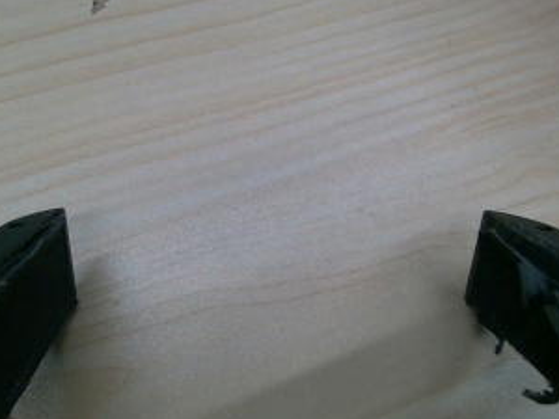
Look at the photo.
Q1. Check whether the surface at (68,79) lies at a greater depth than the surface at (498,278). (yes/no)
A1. yes

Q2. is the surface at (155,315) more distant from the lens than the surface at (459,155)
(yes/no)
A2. no

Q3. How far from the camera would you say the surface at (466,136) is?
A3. about 149 millimeters

